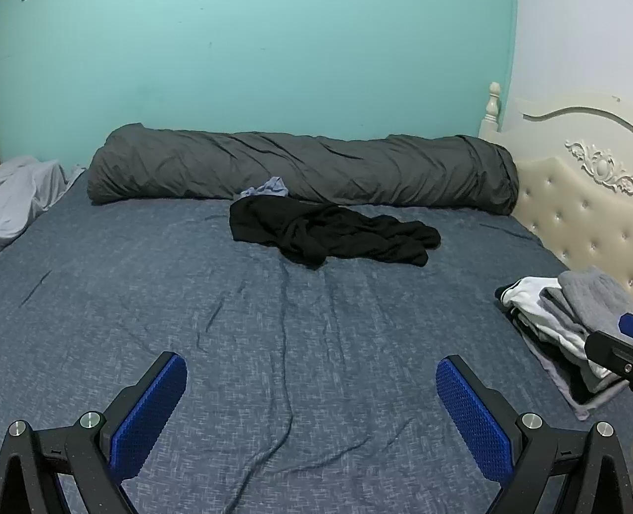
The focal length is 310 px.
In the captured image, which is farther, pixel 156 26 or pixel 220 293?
pixel 156 26

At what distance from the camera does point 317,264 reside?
0.78 meters

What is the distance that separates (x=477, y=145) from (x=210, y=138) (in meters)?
1.08

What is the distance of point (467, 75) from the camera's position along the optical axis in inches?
44.09

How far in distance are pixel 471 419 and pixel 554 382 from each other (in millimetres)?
650

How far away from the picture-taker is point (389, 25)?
39.32 inches

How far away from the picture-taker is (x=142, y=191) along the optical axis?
0.96m

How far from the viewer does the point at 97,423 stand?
5.8 cm

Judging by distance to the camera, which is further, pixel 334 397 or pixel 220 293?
pixel 220 293

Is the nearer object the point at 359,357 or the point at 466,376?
the point at 466,376

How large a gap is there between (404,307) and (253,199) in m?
0.51

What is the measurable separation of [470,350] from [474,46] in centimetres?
134.6

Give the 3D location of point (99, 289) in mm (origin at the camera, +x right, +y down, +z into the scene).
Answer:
(-524, 77, 601)

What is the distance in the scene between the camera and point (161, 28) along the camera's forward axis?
2.945ft

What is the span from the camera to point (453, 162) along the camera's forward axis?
108.7 centimetres

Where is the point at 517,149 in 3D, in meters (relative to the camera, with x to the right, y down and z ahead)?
(0.864, -0.464, 1.045)

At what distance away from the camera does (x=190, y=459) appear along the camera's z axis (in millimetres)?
345

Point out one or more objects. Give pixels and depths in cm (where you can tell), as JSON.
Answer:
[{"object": "rolled dark grey duvet", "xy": [304, 169], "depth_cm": 105.5}, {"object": "blue-grey patterned sheet", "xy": [259, 332], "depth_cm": 57.4}, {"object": "crumpled black garment", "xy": [334, 231], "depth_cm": 89.5}, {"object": "cream tufted headboard", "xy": [607, 203]}, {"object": "small light-blue cloth", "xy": [267, 187]}]
